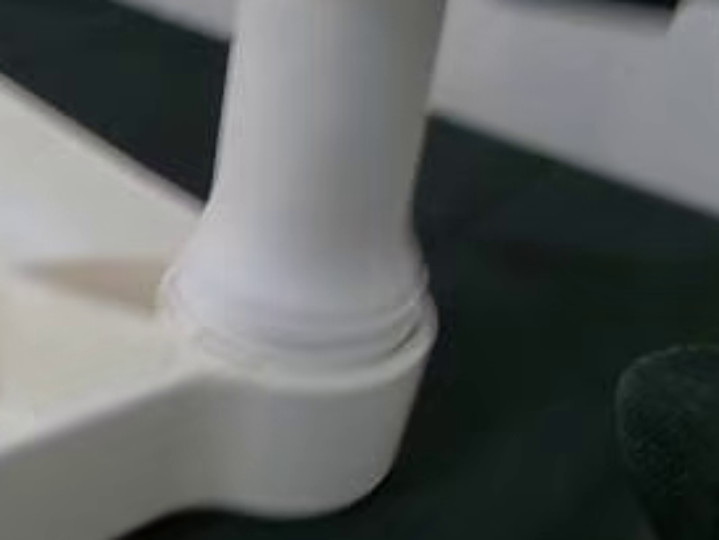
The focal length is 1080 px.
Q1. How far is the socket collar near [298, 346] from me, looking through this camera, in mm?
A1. 211 mm

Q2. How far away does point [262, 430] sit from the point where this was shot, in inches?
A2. 8.5 in

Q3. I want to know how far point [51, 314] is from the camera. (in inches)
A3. 8.9 in

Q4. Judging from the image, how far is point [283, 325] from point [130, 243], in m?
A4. 0.090 m

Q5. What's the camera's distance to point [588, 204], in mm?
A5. 396 mm

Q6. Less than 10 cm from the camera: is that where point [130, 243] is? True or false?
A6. false

